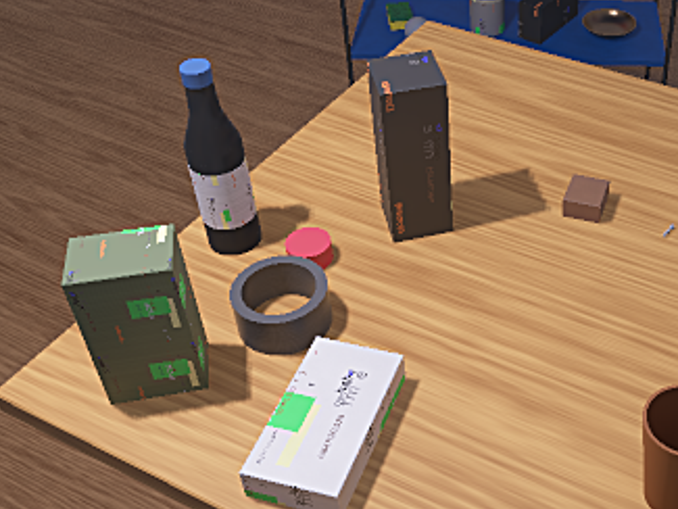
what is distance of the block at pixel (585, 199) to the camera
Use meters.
Approximately 1.112 m.
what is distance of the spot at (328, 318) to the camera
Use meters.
Approximately 1.036 m.
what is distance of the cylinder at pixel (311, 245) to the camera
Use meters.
Approximately 1.108 m.
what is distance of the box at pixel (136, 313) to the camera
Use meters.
Approximately 0.926 m.
